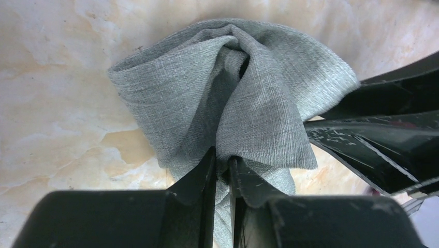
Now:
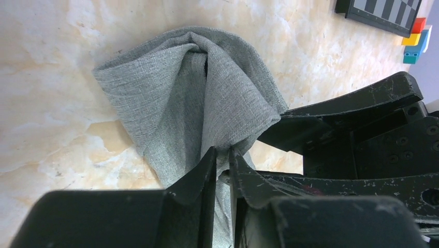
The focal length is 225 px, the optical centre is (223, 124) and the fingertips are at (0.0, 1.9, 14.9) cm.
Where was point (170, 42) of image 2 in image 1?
[204, 34]
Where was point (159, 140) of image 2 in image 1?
[185, 154]
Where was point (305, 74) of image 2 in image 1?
[364, 71]
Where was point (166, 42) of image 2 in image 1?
[200, 34]
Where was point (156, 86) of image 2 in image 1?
[181, 92]
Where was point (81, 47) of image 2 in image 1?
[93, 43]
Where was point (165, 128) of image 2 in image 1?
[193, 140]
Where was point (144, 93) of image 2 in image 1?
[166, 101]
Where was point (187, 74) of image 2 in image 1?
[220, 73]
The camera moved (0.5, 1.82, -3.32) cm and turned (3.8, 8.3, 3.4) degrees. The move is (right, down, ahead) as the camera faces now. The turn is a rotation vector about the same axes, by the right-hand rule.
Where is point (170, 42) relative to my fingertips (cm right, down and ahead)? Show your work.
Same point in image 1: (204, 34)
Lens distortion: small
Without the rotation = (204, 34) rotated by (-3.8, -8.3, -3.4) degrees = (166, 51)
Parallax in y = 51 - 42 = 9 px, too small to triangulate
Depth by eye ≈ 15.9 cm
Right of the camera = (x - centre x) · depth / focal length = (170 - 223) · 15.9 / 225 = -3.7 cm
Down from the camera = (y - centre y) · depth / focal length = (42 - 124) · 15.9 / 225 = -5.8 cm
Offset = (right, down, depth) - fingertips = (-3.7, -5.8, 15.9) - (0.0, 1.9, 14.9) = (-3.7, -7.7, 1.0) cm
Between the fingers? no
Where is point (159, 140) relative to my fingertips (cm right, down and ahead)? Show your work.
Same point in image 1: (185, 154)
Lens distortion: small
Without the rotation = (185, 154) rotated by (-3.8, -8.3, -3.4) degrees = (152, 174)
Parallax in y = 174 - 140 = 34 px
Pixels from centre = 174 - 124 = 50 px
Depth = (focal length · move down - pixels from centre · move ahead) / parallax = (225 · 1.82 - 50 · (-3.32)) / 34 = (409.5 - (-166)) / 34 = 575.5 / 34 = 16.9 cm
Right of the camera = (x - centre x) · depth / focal length = (159 - 223) · 16.9 / 225 = -4.8 cm
Down from the camera = (y - centre y) · depth / focal length = (140 - 124) · 16.9 / 225 = 1.2 cm
Offset = (right, down, depth) - fingertips = (-4.8, 1.2, 16.9) - (0.0, 1.9, 14.9) = (-4.8, -0.7, 2.0) cm
Between the fingers? no
